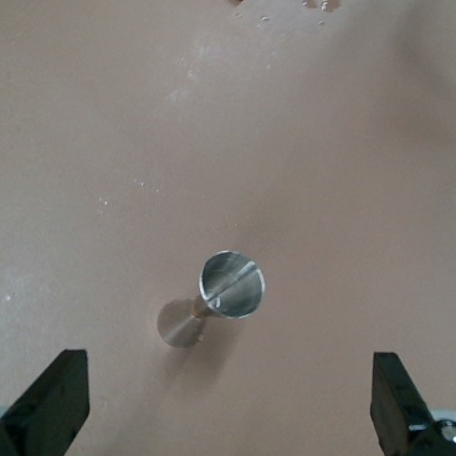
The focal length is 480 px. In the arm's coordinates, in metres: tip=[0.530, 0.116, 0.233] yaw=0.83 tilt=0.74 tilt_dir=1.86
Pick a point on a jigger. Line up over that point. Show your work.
Jigger: at (188, 314)
Spot straight below the gripper: (111, 413)
Offset right in the picture ≈ 0.056 m
Offset up in the picture ≈ 0.081 m
Picture right, in the arm's axes = (cos(yaw), sin(yaw)) = (cos(0.83), sin(0.83)) = (0.675, 0.738)
Picture up, in the arm's axes = (-sin(yaw), cos(yaw)) = (-0.738, 0.675)
Move = offset right * picture right + offset up * picture up = 0.056 * (0.675, 0.738) + 0.081 * (-0.738, 0.675) = (-0.022, 0.096) m
New position = tip + move = (0.530, 0.116) + (-0.022, 0.096) = (0.508, 0.212) m
Distance to move = sqrt((-0.022)^2 + 0.096^2) = 0.098 m
Lined up before the move (within 0.02 m)? 0.098 >= 0.02, so no
